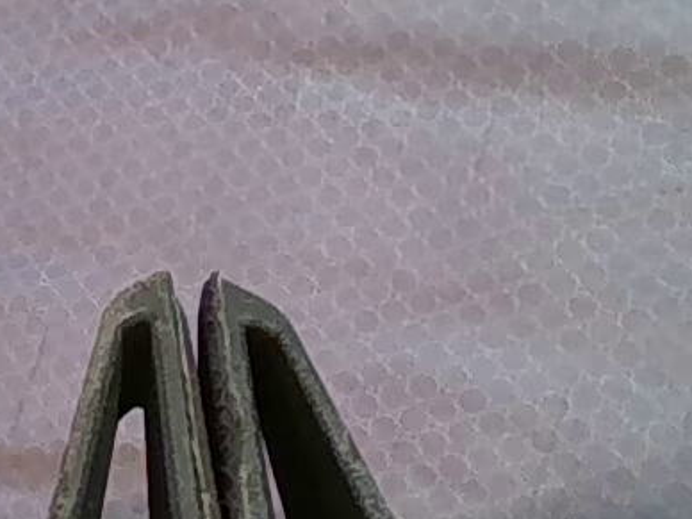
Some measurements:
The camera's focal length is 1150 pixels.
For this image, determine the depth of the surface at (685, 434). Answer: Somewhere near 31.0 centimeters.
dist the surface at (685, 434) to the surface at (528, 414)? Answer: About 3.7 centimeters.
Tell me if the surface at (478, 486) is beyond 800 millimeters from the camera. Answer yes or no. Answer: no
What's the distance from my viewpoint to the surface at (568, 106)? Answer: Somewhere near 34.4 centimeters.
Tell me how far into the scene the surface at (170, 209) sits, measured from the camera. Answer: It's about 34.6 centimeters away.
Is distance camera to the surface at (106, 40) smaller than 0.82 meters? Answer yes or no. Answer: yes
